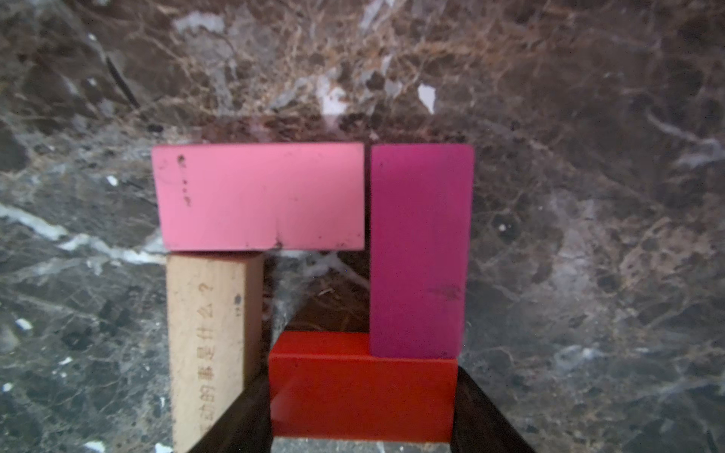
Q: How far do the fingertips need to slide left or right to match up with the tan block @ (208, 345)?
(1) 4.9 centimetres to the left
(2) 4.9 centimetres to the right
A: (1)
